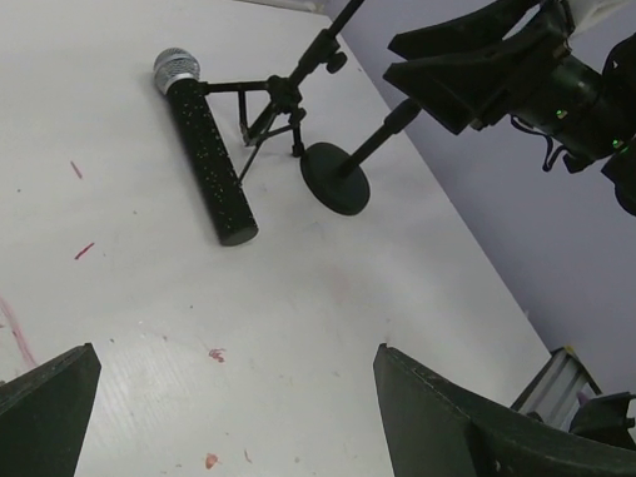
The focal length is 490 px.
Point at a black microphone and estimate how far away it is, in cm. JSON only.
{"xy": [175, 68], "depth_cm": 51.7}
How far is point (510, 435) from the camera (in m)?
0.080
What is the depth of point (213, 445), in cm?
40.0
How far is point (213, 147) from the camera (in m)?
0.504
